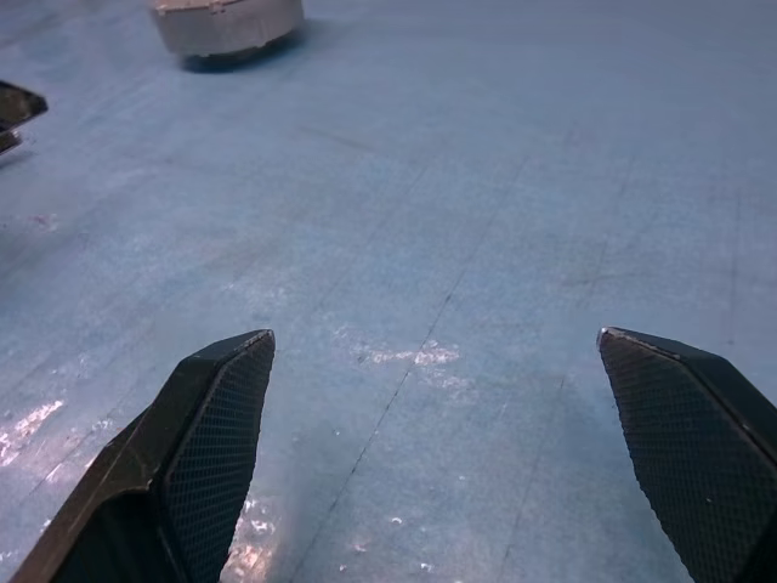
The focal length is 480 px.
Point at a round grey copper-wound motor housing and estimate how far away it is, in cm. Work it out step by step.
Position in the image: (196, 27)
Endpoints: (158, 28), (294, 28)
Size in pixels = 294 − 158 = 136 px
Physical size ≈ 8.6 cm
Distance from the camera = focal length × physical size / size in pixels = 480 × 8.6 / 136 = 30.4 cm
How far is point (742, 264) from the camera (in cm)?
15.2
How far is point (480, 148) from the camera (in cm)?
21.7
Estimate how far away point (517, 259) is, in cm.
16.6
